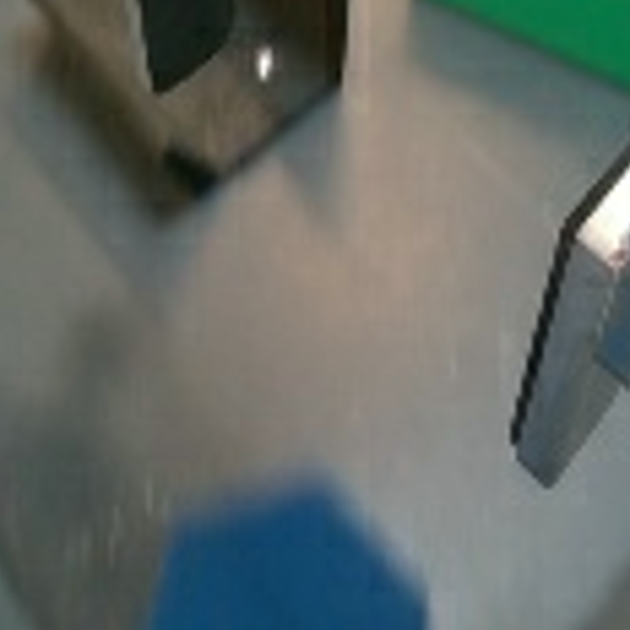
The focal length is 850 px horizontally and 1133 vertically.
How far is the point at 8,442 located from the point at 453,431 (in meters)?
0.170

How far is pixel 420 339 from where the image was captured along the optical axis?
1.144ft

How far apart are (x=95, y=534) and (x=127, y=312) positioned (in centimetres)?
7.5

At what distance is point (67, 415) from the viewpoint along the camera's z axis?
0.323m

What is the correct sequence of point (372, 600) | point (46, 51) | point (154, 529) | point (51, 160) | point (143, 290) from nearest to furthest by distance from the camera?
point (372, 600) < point (154, 529) < point (143, 290) < point (51, 160) < point (46, 51)

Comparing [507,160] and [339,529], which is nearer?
[339,529]

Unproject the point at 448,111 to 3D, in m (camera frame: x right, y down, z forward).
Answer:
(0.063, -0.073, 0.410)

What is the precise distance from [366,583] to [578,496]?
0.202 meters

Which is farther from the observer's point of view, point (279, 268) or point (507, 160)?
point (507, 160)

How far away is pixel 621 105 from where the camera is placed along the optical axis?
418mm

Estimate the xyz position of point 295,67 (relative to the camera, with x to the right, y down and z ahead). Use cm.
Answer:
(-0.9, -8.7, 40.7)

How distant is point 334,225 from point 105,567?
14.8cm

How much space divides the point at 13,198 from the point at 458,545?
0.219 m

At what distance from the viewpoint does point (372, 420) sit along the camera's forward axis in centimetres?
33.0

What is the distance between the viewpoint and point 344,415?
33.0 cm

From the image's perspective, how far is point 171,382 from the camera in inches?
13.09

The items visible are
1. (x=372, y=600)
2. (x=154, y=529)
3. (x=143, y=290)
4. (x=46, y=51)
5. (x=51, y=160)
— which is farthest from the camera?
(x=46, y=51)

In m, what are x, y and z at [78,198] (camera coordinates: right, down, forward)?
(-0.103, -0.038, 0.372)

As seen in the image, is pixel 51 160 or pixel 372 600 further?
pixel 51 160

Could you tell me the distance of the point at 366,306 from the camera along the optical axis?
13.95 inches

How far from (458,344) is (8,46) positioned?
24.2cm

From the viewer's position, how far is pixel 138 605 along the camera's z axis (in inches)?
11.46

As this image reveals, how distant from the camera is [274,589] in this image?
0.138 meters
